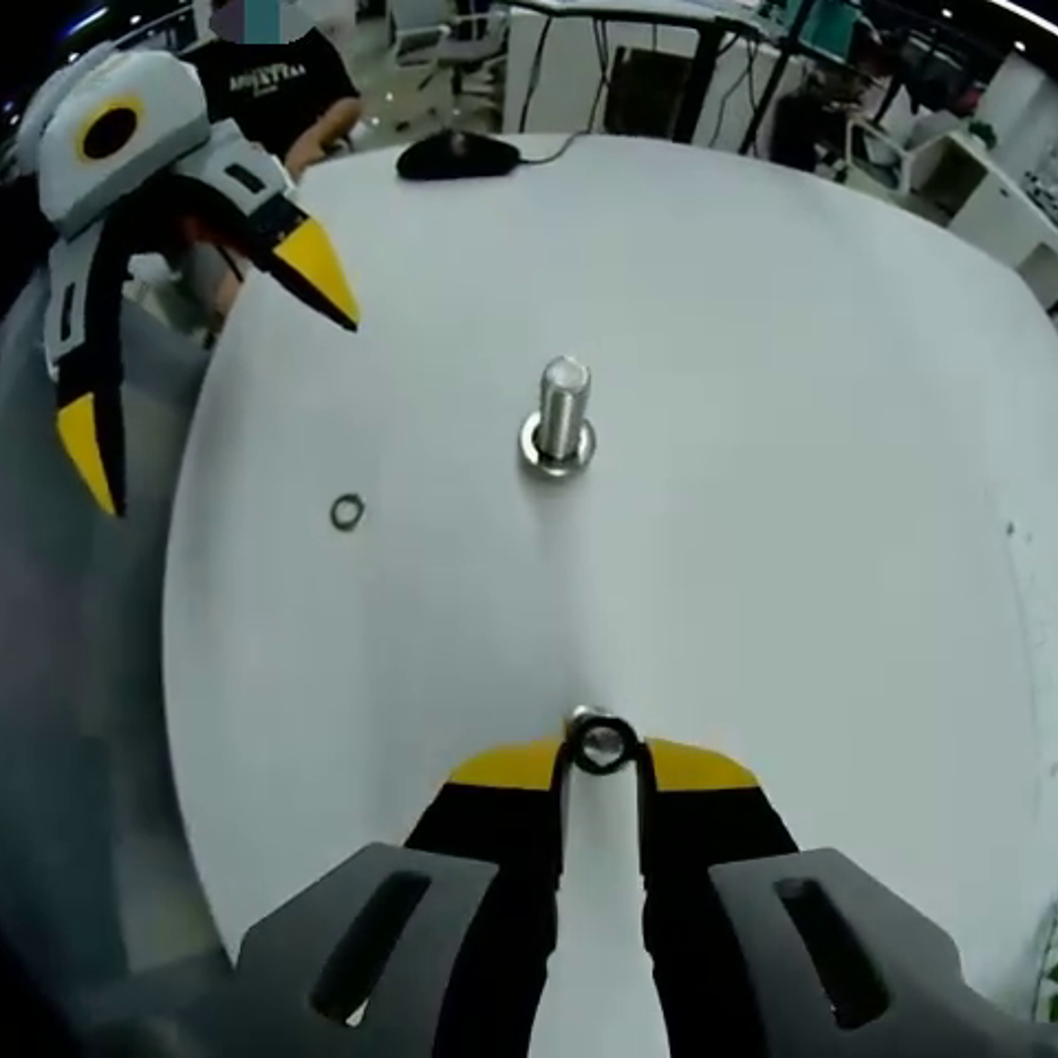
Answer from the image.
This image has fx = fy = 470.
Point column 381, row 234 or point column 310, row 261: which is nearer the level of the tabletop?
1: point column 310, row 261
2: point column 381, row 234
2

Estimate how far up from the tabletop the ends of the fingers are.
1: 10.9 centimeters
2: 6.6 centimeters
2

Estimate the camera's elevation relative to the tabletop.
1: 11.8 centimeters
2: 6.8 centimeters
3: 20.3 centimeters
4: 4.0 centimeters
3

